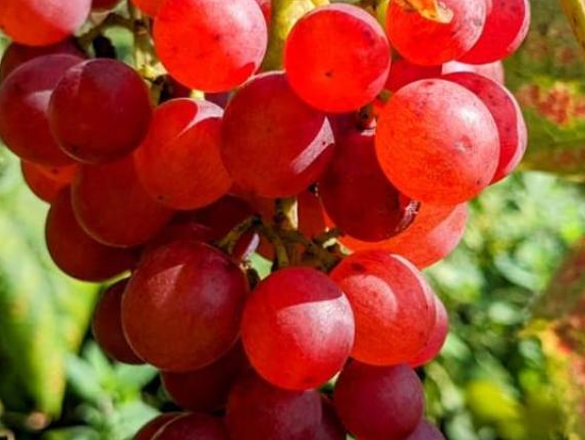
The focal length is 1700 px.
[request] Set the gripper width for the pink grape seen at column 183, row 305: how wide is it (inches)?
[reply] ~0.7 in
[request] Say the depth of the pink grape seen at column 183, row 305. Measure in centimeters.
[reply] ~22.8 cm
